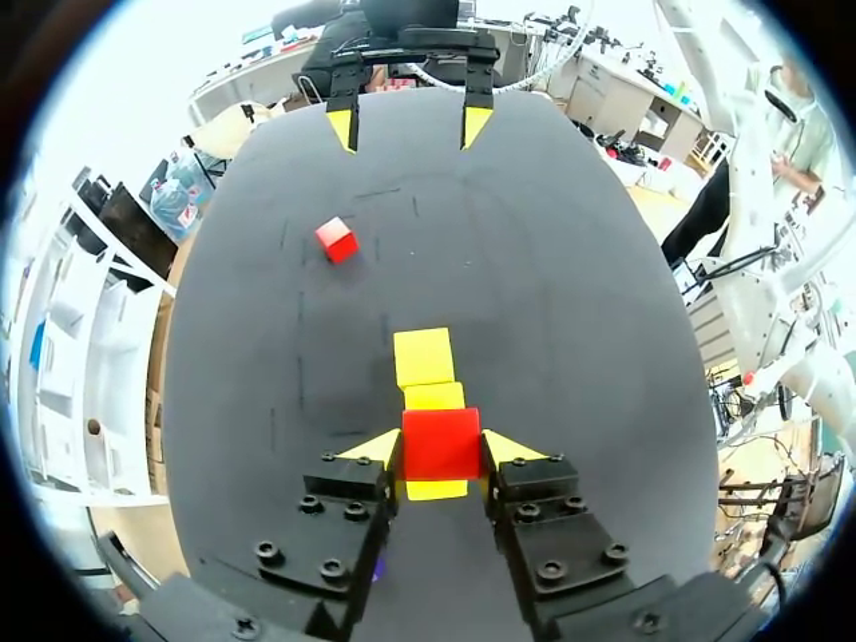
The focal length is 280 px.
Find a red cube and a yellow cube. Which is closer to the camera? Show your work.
Red cube: pixel (442, 438), depth ~ 10.5 cm
Yellow cube: pixel (423, 351), depth ~ 15.3 cm
Compare the depths: 10.5 < 15.3
Answer: red cube
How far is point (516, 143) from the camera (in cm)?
36.8
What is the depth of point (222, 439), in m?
0.203
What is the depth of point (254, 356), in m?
0.237
